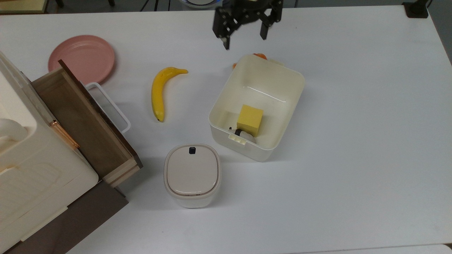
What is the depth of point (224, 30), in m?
0.663
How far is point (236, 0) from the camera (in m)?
0.599
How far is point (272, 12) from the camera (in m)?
0.691
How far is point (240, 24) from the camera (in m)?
0.646
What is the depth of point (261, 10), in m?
0.644
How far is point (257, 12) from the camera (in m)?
0.635
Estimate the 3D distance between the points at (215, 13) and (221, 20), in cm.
2.2
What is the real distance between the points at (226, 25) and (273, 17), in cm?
10.8
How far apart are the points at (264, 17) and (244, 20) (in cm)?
4.9
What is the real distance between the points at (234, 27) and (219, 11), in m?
0.047
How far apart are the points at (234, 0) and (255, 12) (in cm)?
5.6
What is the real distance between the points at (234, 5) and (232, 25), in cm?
4.5
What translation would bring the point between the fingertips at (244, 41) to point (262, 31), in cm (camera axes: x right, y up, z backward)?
4.0, 2.2, 0.0
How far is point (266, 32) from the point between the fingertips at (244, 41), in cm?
5.2
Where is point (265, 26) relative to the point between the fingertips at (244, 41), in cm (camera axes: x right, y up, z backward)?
4.5, 2.7, 2.4
